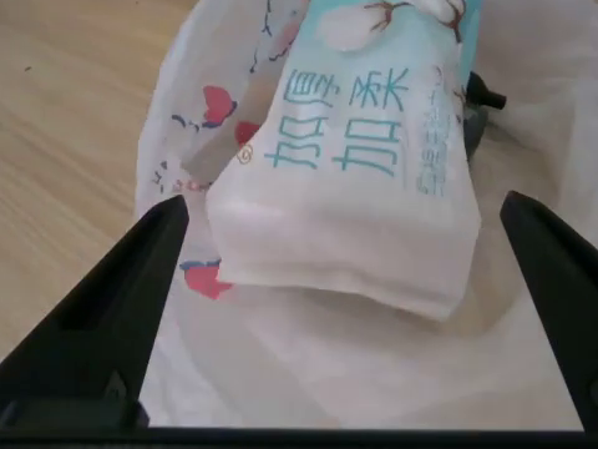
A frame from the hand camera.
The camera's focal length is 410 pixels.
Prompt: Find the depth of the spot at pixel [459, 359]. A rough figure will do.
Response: 21 cm

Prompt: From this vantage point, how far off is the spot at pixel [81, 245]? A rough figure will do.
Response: 27 cm

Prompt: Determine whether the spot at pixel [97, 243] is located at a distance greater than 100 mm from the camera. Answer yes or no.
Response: yes

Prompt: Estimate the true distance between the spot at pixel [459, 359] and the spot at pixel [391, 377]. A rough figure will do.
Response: 4 cm

